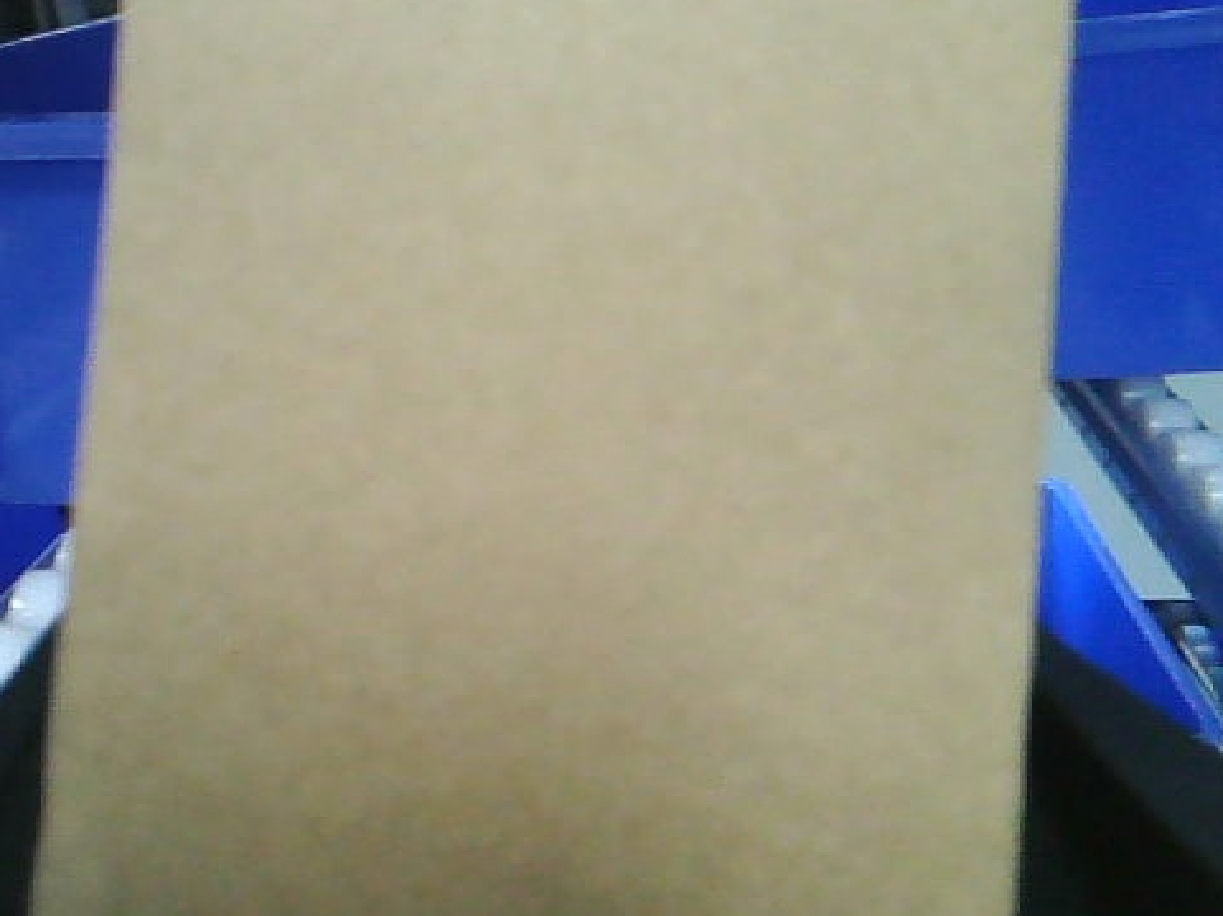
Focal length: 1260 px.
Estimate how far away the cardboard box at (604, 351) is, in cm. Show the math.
Real size ≈ 5.8 cm
Endpoints: (97, 318), (1048, 380)
Size in the image = √((1048 - 97)² + (380 - 318)²) = 953 px
Distance from the camera = focal length · real size / size in the image = 1260 · 5.8 / 953 = 7.7 cm
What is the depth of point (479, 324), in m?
0.07
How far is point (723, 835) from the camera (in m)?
0.07
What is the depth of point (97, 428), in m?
0.08
